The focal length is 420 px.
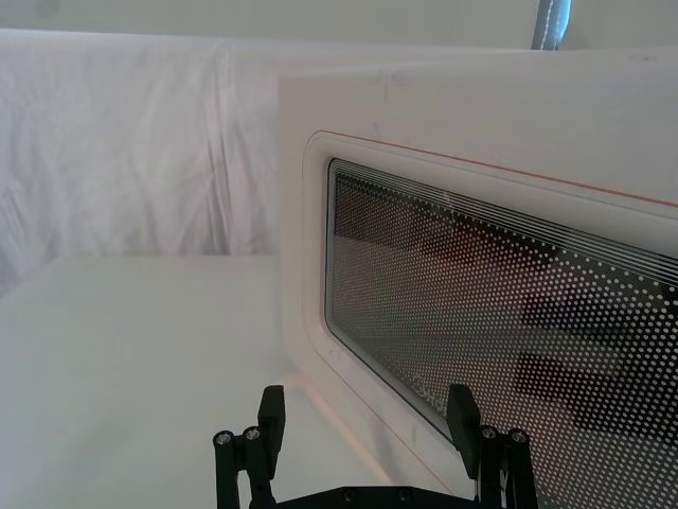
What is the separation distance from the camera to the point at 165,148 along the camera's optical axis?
636 mm

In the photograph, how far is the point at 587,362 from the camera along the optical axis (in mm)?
153

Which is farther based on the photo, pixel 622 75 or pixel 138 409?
pixel 138 409

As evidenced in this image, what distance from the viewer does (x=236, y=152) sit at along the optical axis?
646mm

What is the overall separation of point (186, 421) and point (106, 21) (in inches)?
31.76

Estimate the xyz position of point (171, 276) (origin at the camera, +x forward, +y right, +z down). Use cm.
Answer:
(56.9, -23.2, 2.9)

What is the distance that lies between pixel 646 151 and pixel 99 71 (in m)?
0.685

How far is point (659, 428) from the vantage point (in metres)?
0.137

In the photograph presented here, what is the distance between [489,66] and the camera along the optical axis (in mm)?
152

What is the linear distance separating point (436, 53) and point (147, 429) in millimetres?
607

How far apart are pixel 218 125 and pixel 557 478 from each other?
0.607 metres

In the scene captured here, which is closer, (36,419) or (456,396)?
(456,396)

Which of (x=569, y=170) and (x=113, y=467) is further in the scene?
(x=113, y=467)

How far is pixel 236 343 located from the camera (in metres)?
0.429

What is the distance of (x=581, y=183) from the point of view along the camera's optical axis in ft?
0.430

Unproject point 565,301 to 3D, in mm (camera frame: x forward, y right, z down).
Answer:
(156, 83, 17)

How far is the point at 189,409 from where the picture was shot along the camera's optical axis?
0.342 metres

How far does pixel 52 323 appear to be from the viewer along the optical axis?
452 mm

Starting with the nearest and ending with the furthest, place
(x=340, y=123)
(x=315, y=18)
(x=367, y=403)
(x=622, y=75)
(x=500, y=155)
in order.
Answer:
(x=622, y=75), (x=500, y=155), (x=340, y=123), (x=367, y=403), (x=315, y=18)

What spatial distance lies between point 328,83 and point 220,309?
330mm

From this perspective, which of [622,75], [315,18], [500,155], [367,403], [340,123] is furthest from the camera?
[315,18]

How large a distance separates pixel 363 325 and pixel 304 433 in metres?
0.110

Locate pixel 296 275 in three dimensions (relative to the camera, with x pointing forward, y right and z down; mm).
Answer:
(329, -36, 16)
